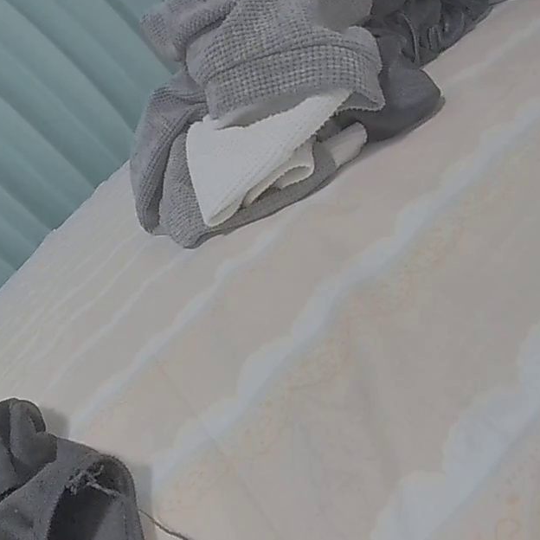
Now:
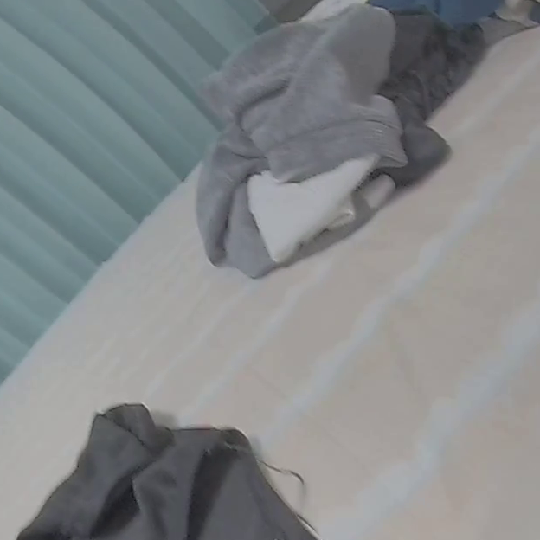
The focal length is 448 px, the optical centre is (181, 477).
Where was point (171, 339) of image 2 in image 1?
[88, 319]
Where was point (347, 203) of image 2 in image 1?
[304, 154]
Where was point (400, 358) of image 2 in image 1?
[357, 371]
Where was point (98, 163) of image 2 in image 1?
[59, 124]
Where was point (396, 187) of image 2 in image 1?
[371, 140]
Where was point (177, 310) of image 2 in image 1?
[102, 284]
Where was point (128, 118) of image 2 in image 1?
[94, 78]
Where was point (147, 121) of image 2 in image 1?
[115, 83]
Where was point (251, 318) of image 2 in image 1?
[173, 298]
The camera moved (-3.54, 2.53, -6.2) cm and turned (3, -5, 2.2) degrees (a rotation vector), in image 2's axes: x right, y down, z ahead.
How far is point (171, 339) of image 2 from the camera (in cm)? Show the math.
In image 1: (88, 319)
Lens distortion: too large to triangulate
Depth ≈ 38.6 cm
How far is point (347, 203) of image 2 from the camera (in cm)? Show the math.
In image 1: (304, 154)
Lens distortion: too large to triangulate
Depth ≈ 24.8 cm
